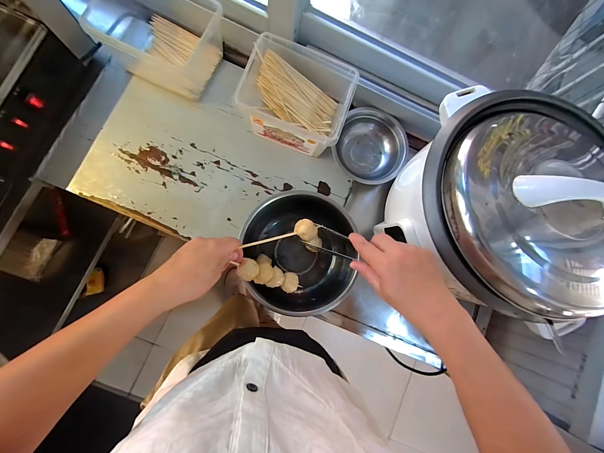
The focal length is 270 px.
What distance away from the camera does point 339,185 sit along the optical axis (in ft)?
1.974

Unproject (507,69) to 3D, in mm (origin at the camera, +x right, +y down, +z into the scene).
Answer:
(923, -705, 1214)

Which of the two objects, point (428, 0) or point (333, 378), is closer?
point (333, 378)

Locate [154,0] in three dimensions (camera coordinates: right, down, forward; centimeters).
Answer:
(-29.4, -45.0, 53.8)

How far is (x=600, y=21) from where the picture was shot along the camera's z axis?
32.27 inches

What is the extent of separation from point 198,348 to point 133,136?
452mm

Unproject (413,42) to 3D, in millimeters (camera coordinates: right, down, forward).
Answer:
(658, -1085, 1598)

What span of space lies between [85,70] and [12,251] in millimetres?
535

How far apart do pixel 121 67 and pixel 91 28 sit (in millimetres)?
125

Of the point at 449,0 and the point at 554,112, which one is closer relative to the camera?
the point at 554,112

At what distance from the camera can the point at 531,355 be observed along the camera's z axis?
0.531 m

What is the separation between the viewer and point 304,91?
557 millimetres

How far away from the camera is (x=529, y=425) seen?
10.39 inches

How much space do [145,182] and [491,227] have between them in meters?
0.602

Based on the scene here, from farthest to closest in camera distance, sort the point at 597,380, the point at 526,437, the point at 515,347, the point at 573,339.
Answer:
the point at 515,347 > the point at 573,339 > the point at 597,380 > the point at 526,437

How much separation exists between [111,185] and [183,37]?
35.8cm

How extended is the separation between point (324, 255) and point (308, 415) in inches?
13.19

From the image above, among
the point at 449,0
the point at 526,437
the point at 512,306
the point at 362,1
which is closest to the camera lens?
the point at 526,437

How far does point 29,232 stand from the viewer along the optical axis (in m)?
0.751

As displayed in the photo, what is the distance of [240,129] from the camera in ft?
1.900

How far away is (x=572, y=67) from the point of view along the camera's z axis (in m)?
0.831

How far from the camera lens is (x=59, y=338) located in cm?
26.9

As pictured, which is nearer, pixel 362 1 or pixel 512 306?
pixel 512 306
